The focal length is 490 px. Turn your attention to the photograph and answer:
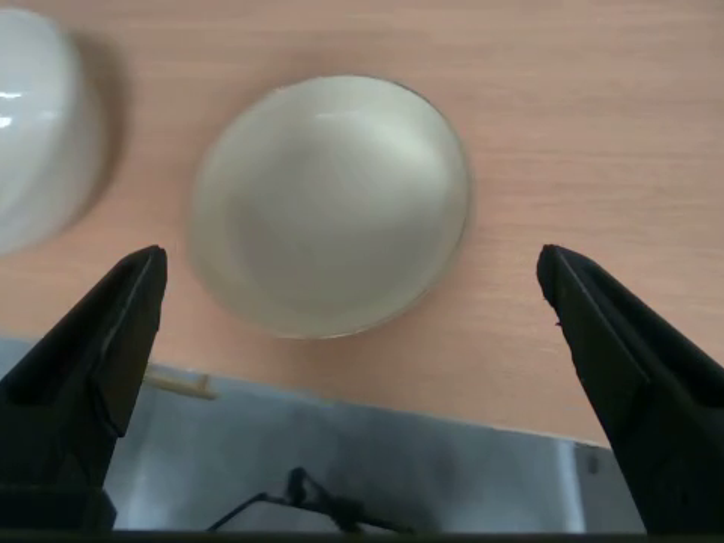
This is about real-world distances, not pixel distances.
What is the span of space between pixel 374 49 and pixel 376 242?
0.424ft

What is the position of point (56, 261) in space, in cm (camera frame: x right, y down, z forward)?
(-17.8, -0.6, 27.6)

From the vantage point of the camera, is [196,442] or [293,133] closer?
[293,133]

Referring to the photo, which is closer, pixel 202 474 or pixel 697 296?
pixel 697 296

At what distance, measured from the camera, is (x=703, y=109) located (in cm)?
24.9

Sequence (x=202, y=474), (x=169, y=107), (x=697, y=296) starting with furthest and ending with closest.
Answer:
(x=202, y=474)
(x=169, y=107)
(x=697, y=296)

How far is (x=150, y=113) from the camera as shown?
12.21 inches

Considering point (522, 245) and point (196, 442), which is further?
point (196, 442)

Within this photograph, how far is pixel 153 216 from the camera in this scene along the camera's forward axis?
0.277 meters

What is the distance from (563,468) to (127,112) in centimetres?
87.8

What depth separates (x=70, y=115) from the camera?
0.816 feet

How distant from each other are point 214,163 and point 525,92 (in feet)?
0.570

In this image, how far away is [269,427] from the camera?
0.999m

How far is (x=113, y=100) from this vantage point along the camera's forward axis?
12.62 inches

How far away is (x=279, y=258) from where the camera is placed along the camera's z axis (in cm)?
25.3

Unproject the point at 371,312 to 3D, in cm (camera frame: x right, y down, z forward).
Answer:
(0.4, 1.9, 23.3)

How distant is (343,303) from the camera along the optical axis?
0.238m

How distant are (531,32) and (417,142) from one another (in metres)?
0.094

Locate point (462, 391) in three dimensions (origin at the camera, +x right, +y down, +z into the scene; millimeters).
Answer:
(42, 51, 215)

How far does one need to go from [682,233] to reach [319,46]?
221mm

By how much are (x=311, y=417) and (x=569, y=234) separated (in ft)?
2.757

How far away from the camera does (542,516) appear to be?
87.8 cm

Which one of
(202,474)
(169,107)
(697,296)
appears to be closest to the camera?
(697,296)
